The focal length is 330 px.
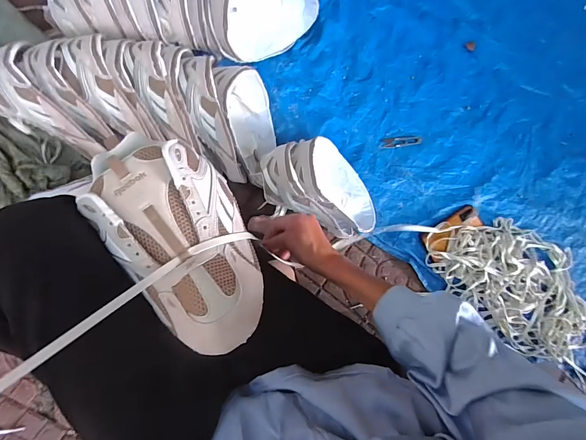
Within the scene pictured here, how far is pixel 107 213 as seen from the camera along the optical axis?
12.33 inches

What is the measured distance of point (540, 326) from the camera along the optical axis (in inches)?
31.86

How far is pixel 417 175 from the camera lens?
2.668ft

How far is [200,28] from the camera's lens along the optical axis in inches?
25.22

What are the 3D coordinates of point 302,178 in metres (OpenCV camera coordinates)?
(0.017, -0.078, 0.622)

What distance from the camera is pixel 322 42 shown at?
795mm

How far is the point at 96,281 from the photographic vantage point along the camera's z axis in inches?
12.01

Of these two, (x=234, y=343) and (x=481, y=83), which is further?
(x=481, y=83)

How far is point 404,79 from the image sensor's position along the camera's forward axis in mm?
839

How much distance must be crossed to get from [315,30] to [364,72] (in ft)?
0.506

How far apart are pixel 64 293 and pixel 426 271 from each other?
2.350 ft

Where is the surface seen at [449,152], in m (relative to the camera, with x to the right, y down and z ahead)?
(0.398, -0.171, 0.842)

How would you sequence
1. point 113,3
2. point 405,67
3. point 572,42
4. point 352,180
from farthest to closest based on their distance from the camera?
point 572,42 > point 405,67 > point 352,180 > point 113,3

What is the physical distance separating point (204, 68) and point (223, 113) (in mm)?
81

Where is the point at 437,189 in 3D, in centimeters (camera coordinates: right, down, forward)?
(35.8, -7.5, 81.9)

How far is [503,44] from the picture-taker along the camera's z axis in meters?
0.890

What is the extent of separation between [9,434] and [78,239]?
21.95 inches

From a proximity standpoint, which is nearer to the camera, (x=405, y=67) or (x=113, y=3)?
(x=113, y=3)

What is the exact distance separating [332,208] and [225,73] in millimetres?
322

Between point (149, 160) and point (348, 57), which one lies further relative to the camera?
point (348, 57)

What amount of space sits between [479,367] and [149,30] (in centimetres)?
73.8

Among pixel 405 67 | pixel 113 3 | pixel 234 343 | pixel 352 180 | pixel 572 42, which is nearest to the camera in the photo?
pixel 234 343

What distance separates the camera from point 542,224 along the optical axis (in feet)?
2.829
